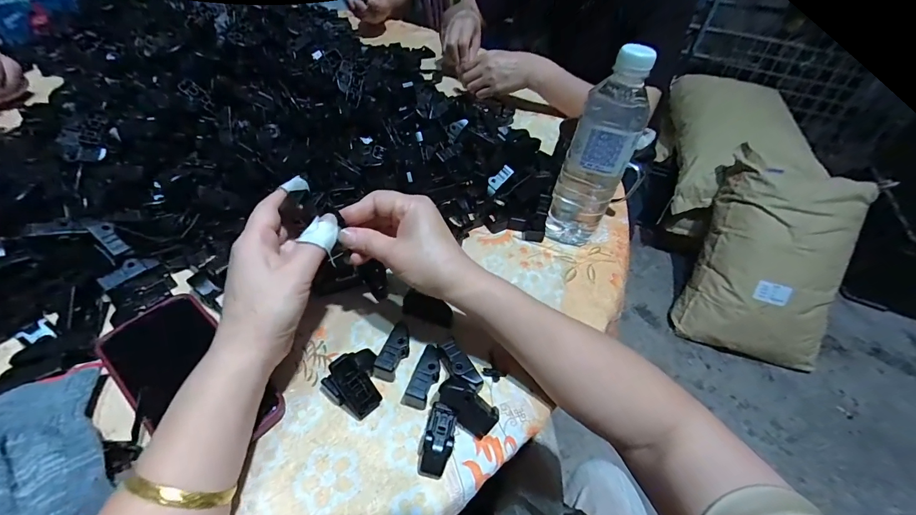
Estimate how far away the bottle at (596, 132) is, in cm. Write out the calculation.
Opposite edges: (640, 44), (567, 244)
Actual size ≈ 22.5 cm
Size in pixels = √((640 − 567)² + (244 − 44)²) = 213 px
Focal length ≈ 390 px
Depth = focal length × actual size / size in pixels = 390 × 22.5 / 213 = 41.2 cm
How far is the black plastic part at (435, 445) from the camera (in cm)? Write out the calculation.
Opposite edges: (448, 406), (427, 477)
Actual size ≈ 5.5 cm
Size in pixels = √((448 − 427)² + (477 − 406)²) = 74 px
Depth = focal length × actual size / size in pixels = 390 × 5.5 / 74 = 29.0 cm
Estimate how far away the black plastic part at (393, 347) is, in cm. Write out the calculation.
Opposite edges: (406, 323), (376, 377)
Actual size ≈ 5.3 cm
Size in pixels = √((406 − 376)² + (377 − 323)²) = 62 px
Depth = focal length × actual size / size in pixels = 390 × 5.3 / 62 = 33.3 cm
